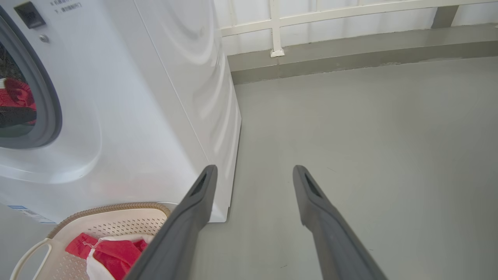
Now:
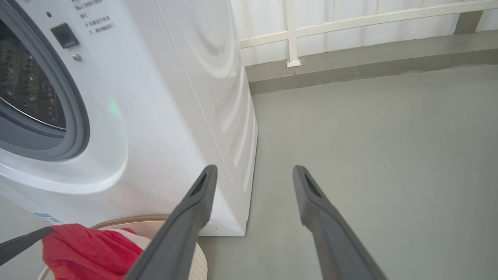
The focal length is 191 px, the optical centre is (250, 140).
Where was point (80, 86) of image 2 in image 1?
[48, 69]
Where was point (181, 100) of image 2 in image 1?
[155, 84]
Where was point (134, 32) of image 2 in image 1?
[102, 11]
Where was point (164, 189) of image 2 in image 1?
[142, 176]
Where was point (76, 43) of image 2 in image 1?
[42, 23]
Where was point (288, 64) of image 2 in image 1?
[271, 54]
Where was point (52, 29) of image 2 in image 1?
[16, 8]
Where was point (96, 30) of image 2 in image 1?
[62, 9]
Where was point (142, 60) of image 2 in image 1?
[111, 42]
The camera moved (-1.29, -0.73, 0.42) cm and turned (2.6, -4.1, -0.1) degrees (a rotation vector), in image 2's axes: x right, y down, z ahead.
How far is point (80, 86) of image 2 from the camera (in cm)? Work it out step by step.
Same point in image 1: (48, 69)
Lens distortion: too large to triangulate
Depth by eye ≈ 23.5 cm
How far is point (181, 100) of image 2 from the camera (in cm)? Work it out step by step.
Same point in image 1: (155, 84)
Lens distortion: small
Corrected for the turn = (155, 84) rotated by (-2.6, 4.1, 0.1) degrees = (173, 95)
Shift in x = 173 - 181 = -8 px, too small to triangulate
Depth by eye ≈ 23.0 cm
